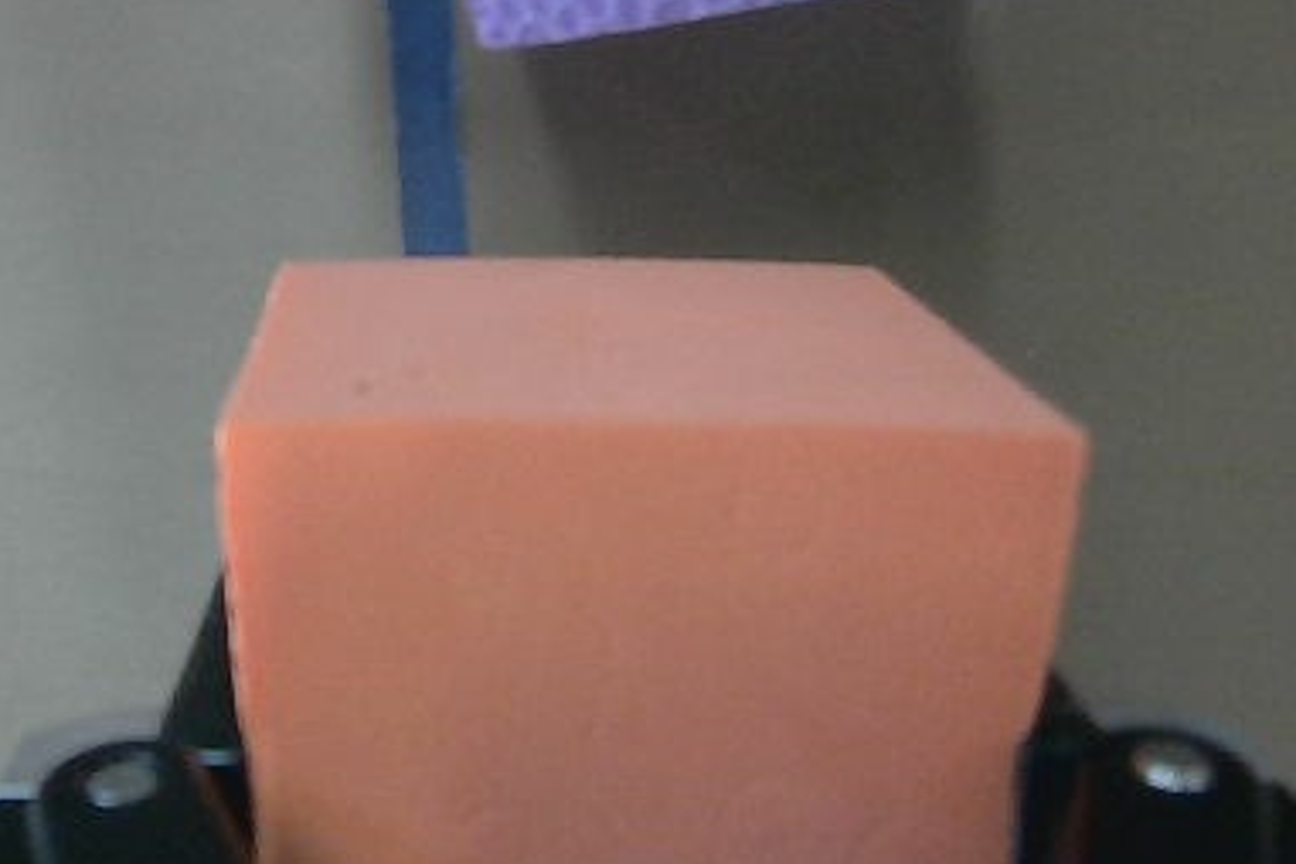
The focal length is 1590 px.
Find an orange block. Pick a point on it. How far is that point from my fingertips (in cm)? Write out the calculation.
Where the fingertips would meet: pixel (598, 609), depth ≈ 15.9 cm
Orange block: pixel (648, 576), depth ≈ 11.4 cm
Ahead = object depth - fingertip depth = 11.4 - 15.9 = -4.5 cm
Right of the fingertips ≈ 0.0 cm
Down from the fingertips ≈ -1.3 cm
Straight-line distance = sqrt(ahead^2 + right^2 + down^2) = sqrt((-4.5)^2 + 0.0^2 + (-1.3)^2) = 4.7 cm
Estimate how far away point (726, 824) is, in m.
0.118
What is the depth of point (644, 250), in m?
0.241
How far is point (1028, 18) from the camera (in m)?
0.227
